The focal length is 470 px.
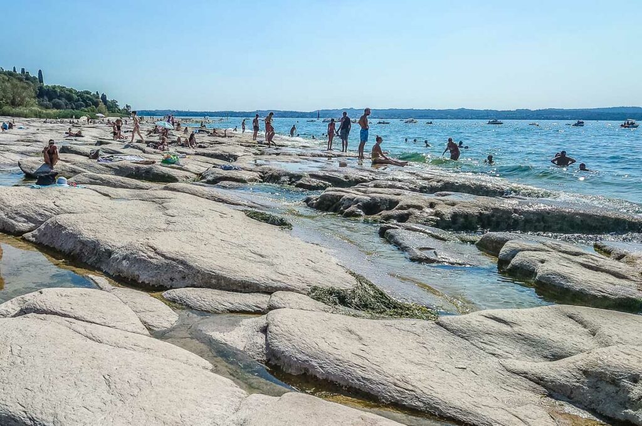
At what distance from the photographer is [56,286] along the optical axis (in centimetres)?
579

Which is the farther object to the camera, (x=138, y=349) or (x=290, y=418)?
(x=138, y=349)

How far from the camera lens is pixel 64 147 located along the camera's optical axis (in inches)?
830

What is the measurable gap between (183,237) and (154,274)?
3.33 feet

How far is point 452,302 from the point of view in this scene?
6230 millimetres

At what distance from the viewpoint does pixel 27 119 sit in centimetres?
6153

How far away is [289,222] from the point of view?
10188mm

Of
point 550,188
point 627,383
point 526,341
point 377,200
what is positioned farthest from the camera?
point 550,188

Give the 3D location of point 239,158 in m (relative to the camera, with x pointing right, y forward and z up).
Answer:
(-3.86, 22.42, 2.58)

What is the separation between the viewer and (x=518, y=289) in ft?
23.0

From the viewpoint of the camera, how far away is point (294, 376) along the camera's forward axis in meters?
4.06

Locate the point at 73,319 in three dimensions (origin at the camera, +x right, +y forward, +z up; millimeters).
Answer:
(-2292, 4375, -985)

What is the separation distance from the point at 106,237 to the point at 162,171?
9.63 metres

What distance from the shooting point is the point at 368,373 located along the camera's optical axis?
3930 millimetres

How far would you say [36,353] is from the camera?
138 inches

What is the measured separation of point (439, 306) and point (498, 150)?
3517 cm

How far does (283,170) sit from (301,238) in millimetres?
8991

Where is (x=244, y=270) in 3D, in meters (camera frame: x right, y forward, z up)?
(-0.98, 6.09, -0.74)

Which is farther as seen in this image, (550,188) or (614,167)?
(614,167)

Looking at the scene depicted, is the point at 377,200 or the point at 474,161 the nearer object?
the point at 377,200

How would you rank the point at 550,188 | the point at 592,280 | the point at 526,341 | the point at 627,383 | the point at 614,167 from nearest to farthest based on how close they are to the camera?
the point at 627,383 → the point at 526,341 → the point at 592,280 → the point at 550,188 → the point at 614,167

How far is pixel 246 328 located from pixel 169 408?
1699 millimetres

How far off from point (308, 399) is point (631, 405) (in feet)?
8.64
